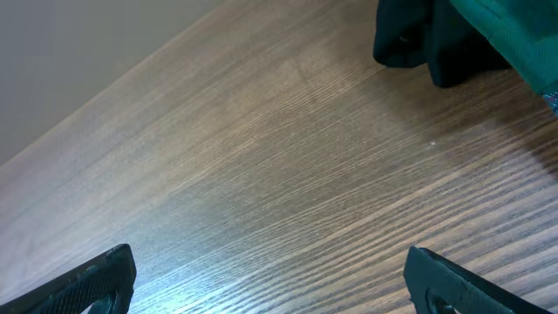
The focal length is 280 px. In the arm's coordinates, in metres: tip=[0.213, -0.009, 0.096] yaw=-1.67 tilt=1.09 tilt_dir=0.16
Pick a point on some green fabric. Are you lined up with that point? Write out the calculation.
Green fabric: at (516, 23)
Spot straight below the gripper: (352, 301)
Offset right in the picture ≈ 0.115 m
Offset up in the picture ≈ 0.112 m
Picture right, in the arm's axes = (cos(yaw), sin(yaw)) = (cos(-1.67), sin(-1.67)) = (-0.099, -0.995)
Picture up, in the arm's axes = (-sin(yaw), cos(yaw)) = (0.995, -0.099)
Move = offset right × picture right + offset up × picture up = 0.115 × (-0.099, -0.995) + 0.112 × (0.995, -0.099) = (0.100, -0.126) m
New position = tip + move = (0.213, -0.009) + (0.100, -0.126) = (0.313, -0.135) m
Distance to move = √(0.100² + (-0.126)²) = 0.161 m
Lined up (within 0.02 m)? 0.161 ≥ 0.02, so no
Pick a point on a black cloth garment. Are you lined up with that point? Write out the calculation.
Black cloth garment: at (425, 34)
Spot straight below the gripper: (352, 301)
Offset right in the picture ≈ 0.091 m
Offset up in the picture ≈ 0.181 m
Picture right, in the arm's axes = (cos(yaw), sin(yaw)) = (cos(-1.67), sin(-1.67)) = (-0.099, -0.995)
Picture up, in the arm's axes = (-sin(yaw), cos(yaw)) = (0.995, -0.099)
Move = offset right × picture right + offset up × picture up = 0.091 × (-0.099, -0.995) + 0.181 × (0.995, -0.099) = (0.171, -0.108) m
New position = tip + move = (0.213, -0.009) + (0.171, -0.108) = (0.384, -0.117) m
Distance to move = √(0.171² + (-0.108)²) = 0.202 m
Lined up (within 0.02 m)? 0.202 ≥ 0.02, so no
